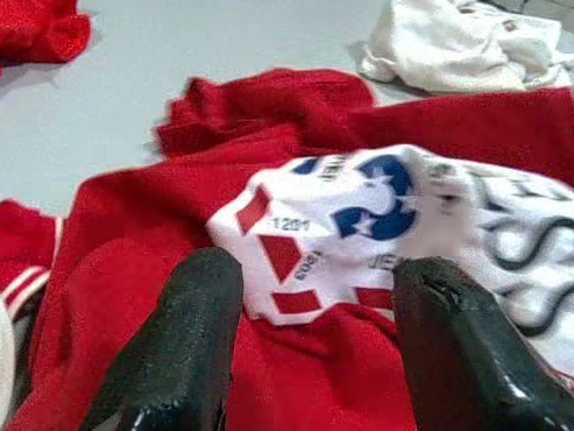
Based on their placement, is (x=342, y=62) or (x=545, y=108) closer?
(x=545, y=108)

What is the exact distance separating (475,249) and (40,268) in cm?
17.5

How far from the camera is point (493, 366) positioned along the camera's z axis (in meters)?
0.061

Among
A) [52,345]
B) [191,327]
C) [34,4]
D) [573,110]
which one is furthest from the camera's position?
[34,4]

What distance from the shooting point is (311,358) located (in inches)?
7.42

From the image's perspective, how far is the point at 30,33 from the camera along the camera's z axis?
0.370 metres

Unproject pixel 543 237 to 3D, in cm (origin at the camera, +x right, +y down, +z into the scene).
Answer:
(10.0, 0.9, 18.4)

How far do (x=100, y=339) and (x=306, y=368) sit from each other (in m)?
0.081

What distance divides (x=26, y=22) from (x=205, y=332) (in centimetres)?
40.5

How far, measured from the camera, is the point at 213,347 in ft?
0.222

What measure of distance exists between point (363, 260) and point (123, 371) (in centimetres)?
15.2

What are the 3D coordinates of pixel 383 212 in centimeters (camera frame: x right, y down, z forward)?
(4.2, -0.1, 20.4)

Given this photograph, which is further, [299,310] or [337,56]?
[337,56]

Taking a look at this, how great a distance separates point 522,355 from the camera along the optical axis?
63 millimetres

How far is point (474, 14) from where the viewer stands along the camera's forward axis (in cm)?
49.4

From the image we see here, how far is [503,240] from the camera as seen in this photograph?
0.186m

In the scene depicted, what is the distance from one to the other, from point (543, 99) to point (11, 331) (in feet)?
0.814

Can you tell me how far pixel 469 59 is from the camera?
452 mm

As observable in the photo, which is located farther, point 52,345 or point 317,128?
point 317,128

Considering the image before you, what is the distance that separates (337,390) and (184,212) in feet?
0.319

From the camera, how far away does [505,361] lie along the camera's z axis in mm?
62

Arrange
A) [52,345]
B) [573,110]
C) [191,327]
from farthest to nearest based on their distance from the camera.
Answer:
1. [573,110]
2. [52,345]
3. [191,327]

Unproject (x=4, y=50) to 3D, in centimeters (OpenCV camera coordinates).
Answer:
(-21.8, -12.7, 36.1)
